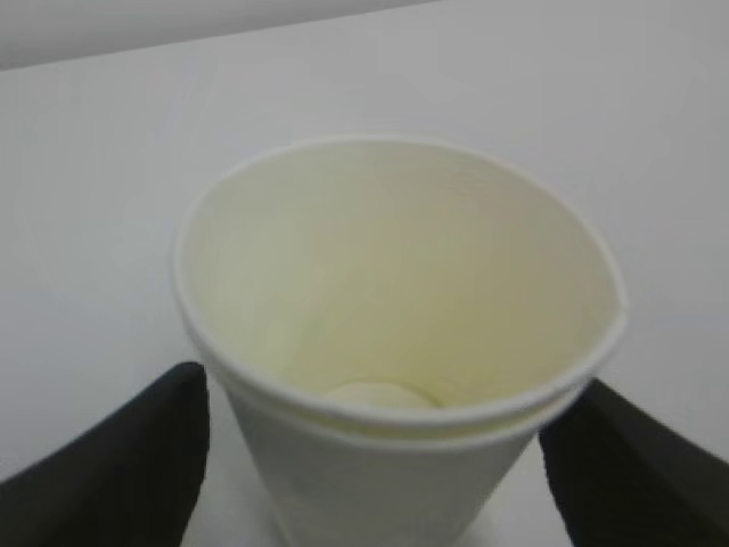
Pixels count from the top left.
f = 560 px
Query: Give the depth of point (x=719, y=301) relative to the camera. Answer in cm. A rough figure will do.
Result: 22 cm
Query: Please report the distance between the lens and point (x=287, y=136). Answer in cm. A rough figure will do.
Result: 30 cm
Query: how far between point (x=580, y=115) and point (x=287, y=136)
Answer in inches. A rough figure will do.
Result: 7 in
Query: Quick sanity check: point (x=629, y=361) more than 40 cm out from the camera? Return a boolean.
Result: false
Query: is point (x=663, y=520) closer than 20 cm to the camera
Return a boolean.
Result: true
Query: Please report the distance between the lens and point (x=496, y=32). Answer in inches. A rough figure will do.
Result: 16 in
